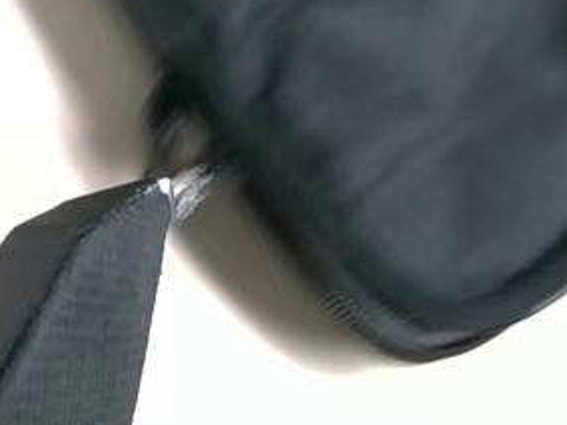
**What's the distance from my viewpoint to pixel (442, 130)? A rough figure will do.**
Roughly 19 centimetres.

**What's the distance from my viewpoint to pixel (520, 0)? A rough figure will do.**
Roughly 21 centimetres.

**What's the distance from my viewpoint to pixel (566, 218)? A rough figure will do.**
Roughly 20 centimetres.

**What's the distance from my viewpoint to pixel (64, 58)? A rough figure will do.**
Roughly 17 centimetres.

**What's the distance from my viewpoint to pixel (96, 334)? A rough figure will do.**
Roughly 8 centimetres.

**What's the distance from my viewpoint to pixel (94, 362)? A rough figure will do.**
Roughly 8 centimetres.

